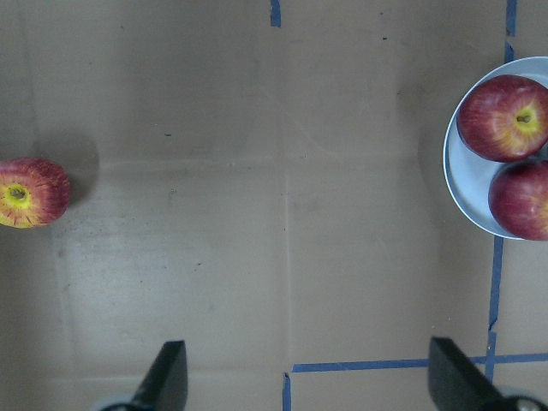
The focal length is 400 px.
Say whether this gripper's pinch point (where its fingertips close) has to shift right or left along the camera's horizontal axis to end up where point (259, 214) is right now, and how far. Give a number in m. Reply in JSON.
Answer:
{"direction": "left", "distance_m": 0.029}

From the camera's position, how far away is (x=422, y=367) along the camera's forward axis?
46.2 centimetres

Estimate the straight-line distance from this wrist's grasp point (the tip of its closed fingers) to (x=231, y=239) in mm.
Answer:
279

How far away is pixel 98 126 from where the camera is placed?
1.342 ft

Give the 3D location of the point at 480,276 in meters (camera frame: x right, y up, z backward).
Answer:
(0.230, -0.078, -0.443)

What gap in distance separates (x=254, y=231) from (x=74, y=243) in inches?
7.73

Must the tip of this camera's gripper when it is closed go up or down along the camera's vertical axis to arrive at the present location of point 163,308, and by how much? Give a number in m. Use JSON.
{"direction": "down", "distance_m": 0.056}

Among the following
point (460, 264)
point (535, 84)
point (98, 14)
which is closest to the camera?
point (535, 84)

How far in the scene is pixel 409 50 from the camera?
399 millimetres

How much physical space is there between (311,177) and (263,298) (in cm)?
14.5

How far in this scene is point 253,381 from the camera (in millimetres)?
462

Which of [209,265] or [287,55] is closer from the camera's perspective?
[287,55]

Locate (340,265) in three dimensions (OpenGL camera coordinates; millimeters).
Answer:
(72, -65, -439)

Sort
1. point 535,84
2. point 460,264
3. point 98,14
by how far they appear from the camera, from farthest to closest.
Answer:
point 460,264, point 98,14, point 535,84

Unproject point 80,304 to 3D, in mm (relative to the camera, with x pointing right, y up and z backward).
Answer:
(-218, -109, -443)

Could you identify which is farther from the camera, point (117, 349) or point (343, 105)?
point (117, 349)

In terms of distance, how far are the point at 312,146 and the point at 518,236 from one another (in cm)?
22.4

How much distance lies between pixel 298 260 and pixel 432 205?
15.7cm

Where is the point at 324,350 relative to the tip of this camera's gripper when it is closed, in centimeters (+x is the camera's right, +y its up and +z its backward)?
(4.4, -10.7, -29.6)

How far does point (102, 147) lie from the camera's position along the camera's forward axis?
1.354 feet

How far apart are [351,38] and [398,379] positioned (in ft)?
1.25

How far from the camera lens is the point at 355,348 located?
457 mm

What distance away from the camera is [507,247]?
437 mm

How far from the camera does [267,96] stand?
0.41 m

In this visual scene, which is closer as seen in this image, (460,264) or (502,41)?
(502,41)

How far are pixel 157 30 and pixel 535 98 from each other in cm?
35.4

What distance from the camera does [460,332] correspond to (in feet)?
1.49
